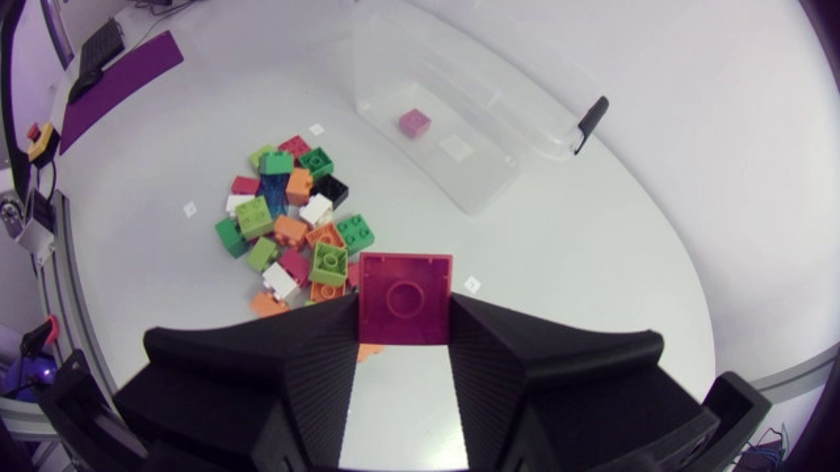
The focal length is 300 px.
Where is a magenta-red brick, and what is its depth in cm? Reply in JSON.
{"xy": [403, 300], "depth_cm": 10.2}
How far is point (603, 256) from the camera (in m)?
0.383
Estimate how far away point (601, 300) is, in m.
0.348
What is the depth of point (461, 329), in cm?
8.2
